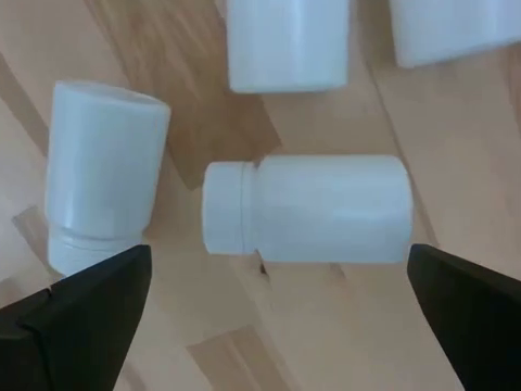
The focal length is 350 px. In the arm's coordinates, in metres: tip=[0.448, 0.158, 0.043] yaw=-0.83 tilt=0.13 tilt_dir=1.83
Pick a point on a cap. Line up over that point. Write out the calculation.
Cap: pixel (228, 238)
Going straight down, the gripper lands at: (283, 240)
Gap right in the image ≈ -0.019 m
Gap up in the image ≈ 0.000 m
Image right, in the arm's axes = (cos(yaw), sin(yaw)) = (cos(-0.83), sin(-0.83)) = (0.675, -0.738)
Image up, in the arm's axes = (-sin(yaw), cos(yaw)) = (0.738, 0.675)
Move = gap right · image right + gap up · image up = -0.019 · (0.675, -0.738) + 0.000 · (0.738, 0.675) = (-0.013, 0.014) m
Target = tip + move = (0.448, 0.158) + (-0.013, 0.014) = (0.435, 0.172) m
Distance to move = √((-0.013)² + 0.014²) = 0.019 m
Lined up before the move (within 0.02 m)? 0.019 < 0.02, so yes
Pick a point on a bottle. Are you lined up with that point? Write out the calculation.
Bottle: pixel (303, 207)
Going straight down, the gripper lands at: (283, 240)
Gap right in the image ≈ 0.007 m
Gap up in the image ≈ 0.012 m
Image right, in the arm's axes = (cos(yaw), sin(yaw)) = (cos(-0.83), sin(-0.83)) = (0.675, -0.738)
Image up, in the arm's axes = (-sin(yaw), cos(yaw)) = (0.738, 0.675)
Move = gap right · image right + gap up · image up = 0.007 · (0.675, -0.738) + 0.012 · (0.738, 0.675) = (0.014, 0.003) m
Target = tip + move = (0.448, 0.158) + (0.014, 0.003) = (0.462, 0.161) m
Distance to move = √(0.014² + 0.003²) = 0.014 m
Lined up (within 0.02 m)? 0.014 < 0.02, so yes
